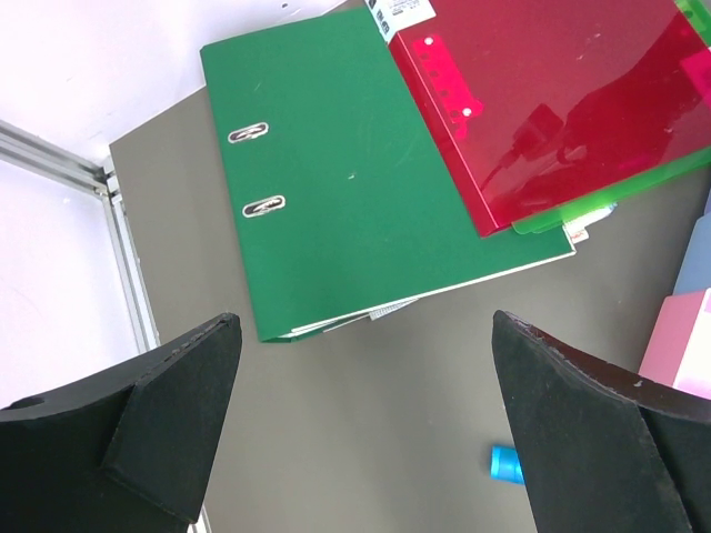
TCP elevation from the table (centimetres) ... 26.9
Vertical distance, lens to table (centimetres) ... 41.4
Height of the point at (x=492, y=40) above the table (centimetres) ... 3.6
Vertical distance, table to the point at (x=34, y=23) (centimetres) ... 16.0
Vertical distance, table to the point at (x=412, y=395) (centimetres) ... 0.0
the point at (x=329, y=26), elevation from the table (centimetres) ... 4.9
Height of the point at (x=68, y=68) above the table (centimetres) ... 11.0
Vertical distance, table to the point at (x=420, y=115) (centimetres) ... 4.1
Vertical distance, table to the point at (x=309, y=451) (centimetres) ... 0.0
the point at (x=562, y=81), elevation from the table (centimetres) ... 2.8
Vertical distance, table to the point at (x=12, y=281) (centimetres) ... 9.5
